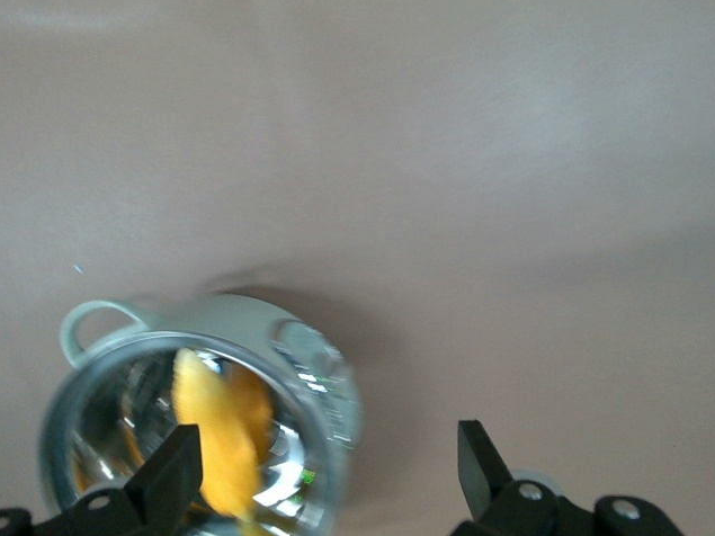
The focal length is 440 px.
[request] distance from camera to the spot at <458, 180>?
[reply] 0.421 metres.
[request] How far is the spot at <413, 18> from me, looking through this camera?
[reply] 0.400 metres.
[request] From this vantage point, how far off is the spot at <658, 88>?
[reply] 0.396 metres.
[request] Tell me the distance from the viewpoint to the spot at <171, 422>.
[reply] 0.431 metres.
[request] How far is the spot at <394, 503> from me, looking through this camera?
[reply] 0.479 metres.
[request] Please report the distance between the lens and the spot at <449, 160>.
[reply] 0.418 metres.
[request] is the spot at <552, 41> further away than 0.73 metres from cam
[reply] No.
[request] What is the distance between the spot at <413, 18> and the spot at <658, 88>, measured point to point?
[reply] 0.235 metres.
